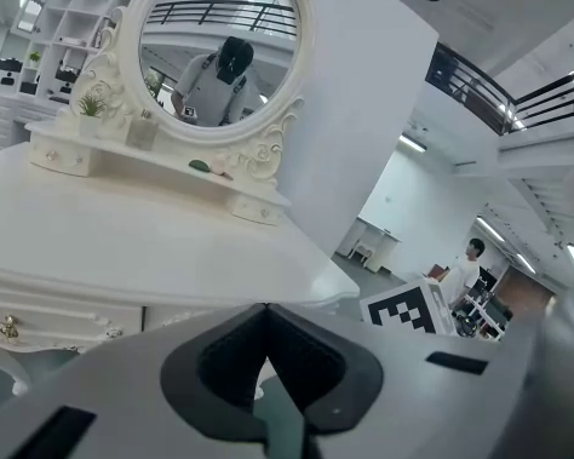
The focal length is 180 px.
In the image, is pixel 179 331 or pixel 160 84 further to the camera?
pixel 160 84

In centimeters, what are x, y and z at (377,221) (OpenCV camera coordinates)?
(174.6, -14.2, 340.1)

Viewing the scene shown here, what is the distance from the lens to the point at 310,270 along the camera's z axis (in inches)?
17.84

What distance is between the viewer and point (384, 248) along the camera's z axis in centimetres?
330.7

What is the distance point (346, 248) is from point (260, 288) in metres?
3.29

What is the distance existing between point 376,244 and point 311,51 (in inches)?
132.88

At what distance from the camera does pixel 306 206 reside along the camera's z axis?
0.88 meters

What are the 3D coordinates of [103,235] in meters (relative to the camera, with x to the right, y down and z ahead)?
(-0.282, 0.017, 0.206)

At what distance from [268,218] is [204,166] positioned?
0.795 ft

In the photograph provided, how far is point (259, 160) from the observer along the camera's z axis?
1.826ft

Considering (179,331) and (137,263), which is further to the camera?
(137,263)

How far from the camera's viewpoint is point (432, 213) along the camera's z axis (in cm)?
320.8

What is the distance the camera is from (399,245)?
3.41 metres

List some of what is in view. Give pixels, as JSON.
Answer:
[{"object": "brass knob", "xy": [6, 326]}]

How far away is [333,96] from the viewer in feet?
2.38

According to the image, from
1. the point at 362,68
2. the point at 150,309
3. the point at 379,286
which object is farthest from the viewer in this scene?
the point at 379,286

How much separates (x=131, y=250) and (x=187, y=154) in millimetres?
337

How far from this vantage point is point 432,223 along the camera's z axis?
3.24 metres
